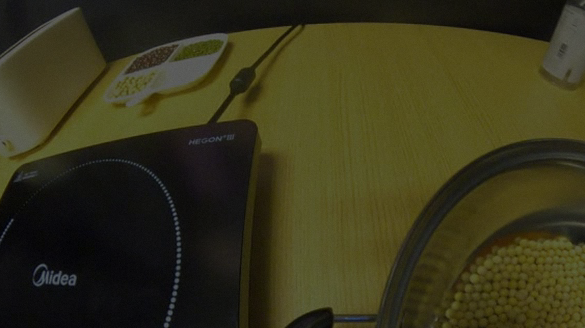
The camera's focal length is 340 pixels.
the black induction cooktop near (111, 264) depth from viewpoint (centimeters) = 16
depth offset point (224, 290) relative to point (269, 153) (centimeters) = -13
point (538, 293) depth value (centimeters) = 14
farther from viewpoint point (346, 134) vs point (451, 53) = point (451, 53)
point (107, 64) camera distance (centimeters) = 50
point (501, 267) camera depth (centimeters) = 16
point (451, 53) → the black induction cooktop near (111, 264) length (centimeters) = 42
